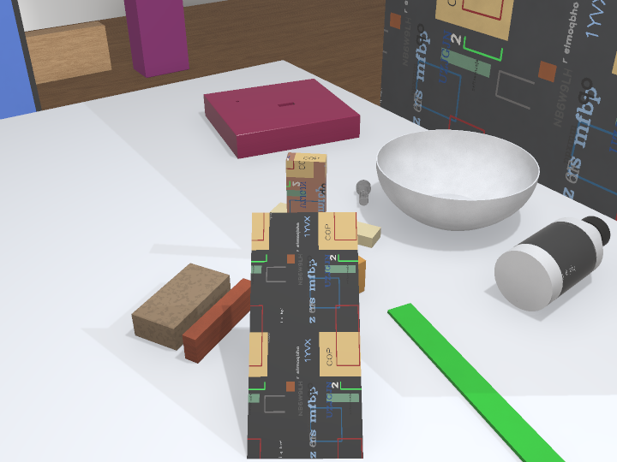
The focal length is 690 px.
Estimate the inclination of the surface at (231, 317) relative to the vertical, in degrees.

0 degrees

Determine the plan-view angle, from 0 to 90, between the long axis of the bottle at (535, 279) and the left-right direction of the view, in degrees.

42 degrees

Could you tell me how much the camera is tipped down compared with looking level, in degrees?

32 degrees

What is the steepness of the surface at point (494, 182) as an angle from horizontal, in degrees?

43 degrees

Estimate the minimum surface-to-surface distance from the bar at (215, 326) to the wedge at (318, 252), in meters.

0.020 m

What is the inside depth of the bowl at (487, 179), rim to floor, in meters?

0.056 m

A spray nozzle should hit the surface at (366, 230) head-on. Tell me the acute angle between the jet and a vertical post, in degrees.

0 degrees

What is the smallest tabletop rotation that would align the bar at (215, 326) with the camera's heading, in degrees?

29 degrees

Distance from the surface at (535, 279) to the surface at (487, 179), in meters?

0.202 m

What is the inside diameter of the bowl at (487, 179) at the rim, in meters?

0.153 m

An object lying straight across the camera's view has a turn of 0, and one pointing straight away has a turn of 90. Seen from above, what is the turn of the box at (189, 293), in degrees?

63 degrees

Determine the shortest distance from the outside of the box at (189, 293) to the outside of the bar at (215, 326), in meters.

0.010 m

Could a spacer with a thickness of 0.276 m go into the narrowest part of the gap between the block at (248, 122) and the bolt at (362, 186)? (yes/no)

no

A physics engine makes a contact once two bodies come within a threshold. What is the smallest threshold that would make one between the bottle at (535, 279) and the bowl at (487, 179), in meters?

0.034 m

